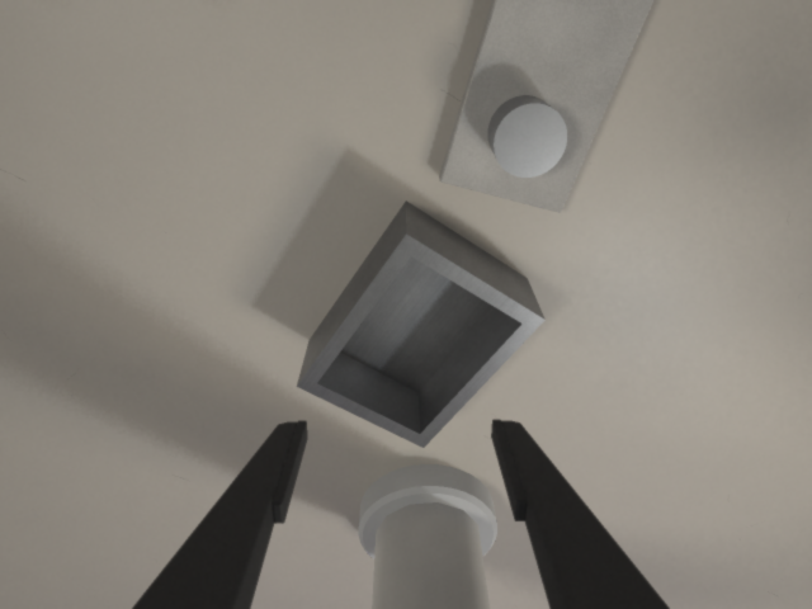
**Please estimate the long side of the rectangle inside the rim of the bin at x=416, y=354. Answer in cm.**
8.0

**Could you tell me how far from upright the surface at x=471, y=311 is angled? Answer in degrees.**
90

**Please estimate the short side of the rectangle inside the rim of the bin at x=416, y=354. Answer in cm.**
5.9

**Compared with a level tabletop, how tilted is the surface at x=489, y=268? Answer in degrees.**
90

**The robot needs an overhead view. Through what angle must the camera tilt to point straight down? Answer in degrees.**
31

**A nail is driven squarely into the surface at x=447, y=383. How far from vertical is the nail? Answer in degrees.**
90

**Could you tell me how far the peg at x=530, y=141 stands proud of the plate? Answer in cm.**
1.7

